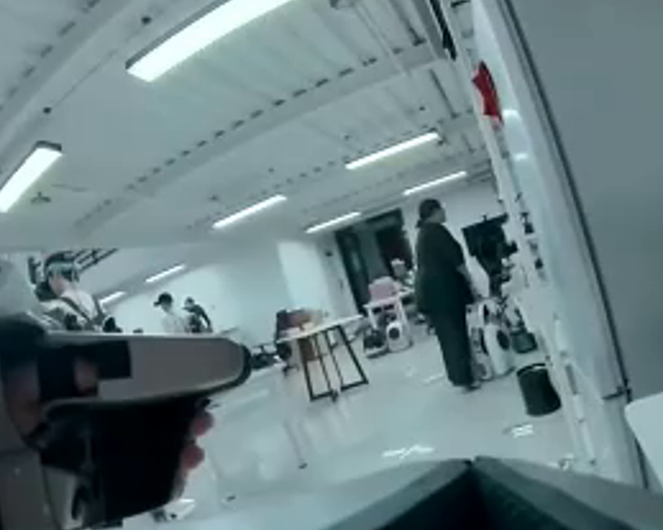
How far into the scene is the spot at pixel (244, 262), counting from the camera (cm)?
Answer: Approx. 432cm.
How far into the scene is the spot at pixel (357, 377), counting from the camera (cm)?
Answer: Approx. 400cm.
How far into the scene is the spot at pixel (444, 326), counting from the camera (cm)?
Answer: Approx. 263cm.
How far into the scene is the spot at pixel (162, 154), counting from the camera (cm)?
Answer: Approx. 393cm.
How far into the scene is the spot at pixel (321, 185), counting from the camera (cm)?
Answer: Approx. 398cm.
